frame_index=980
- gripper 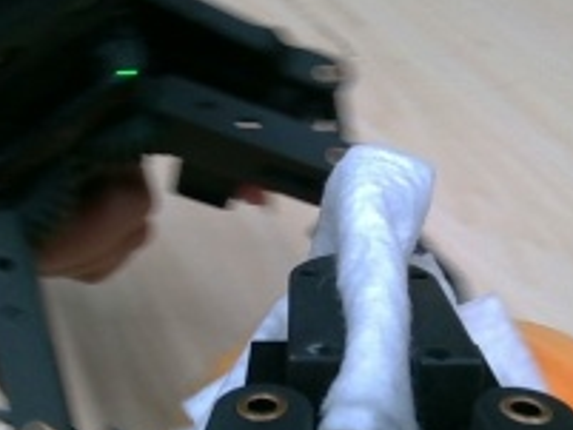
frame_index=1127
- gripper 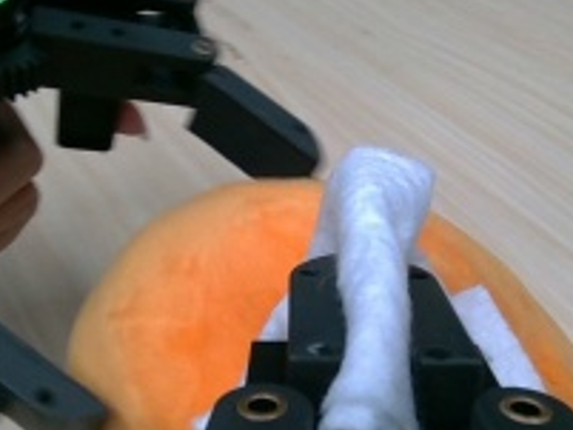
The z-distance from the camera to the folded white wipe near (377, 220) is 0.10 metres.
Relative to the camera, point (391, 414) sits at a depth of 0.07 metres.
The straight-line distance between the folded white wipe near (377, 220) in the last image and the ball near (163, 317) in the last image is 0.04 metres.
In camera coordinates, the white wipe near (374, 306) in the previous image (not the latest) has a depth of 0.08 metres.
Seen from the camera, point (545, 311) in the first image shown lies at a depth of 0.25 metres.
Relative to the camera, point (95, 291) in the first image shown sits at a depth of 0.26 metres.
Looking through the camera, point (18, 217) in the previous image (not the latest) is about 0.13 metres away.
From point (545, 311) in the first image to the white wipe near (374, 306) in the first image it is 0.20 metres.
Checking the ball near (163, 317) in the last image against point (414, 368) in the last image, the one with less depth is point (414, 368) in the last image.
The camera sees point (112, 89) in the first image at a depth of 0.13 metres.
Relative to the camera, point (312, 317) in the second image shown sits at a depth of 0.08 metres.
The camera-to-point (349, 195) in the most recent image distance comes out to 0.11 metres.
